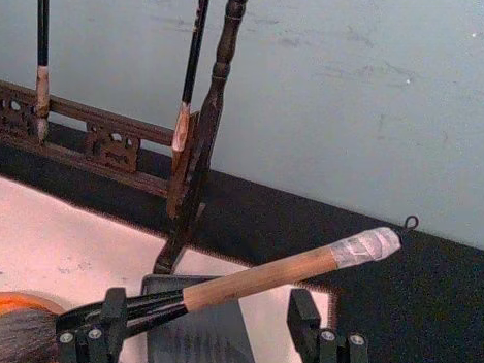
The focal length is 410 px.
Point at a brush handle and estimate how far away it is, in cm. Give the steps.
Pixel: (372, 244)
Opposite edges: (182, 297), (397, 238)
Size in the image = sqrt((397 - 182)^2 + (297 - 238)^2) = 223 px
Physical size: about 11.5 cm
Distance = focal length * physical size / size in the image = 410 * 11.5 / 223 = 21.1 cm
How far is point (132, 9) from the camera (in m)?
0.455
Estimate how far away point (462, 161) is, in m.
0.414
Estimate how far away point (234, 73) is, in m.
0.449
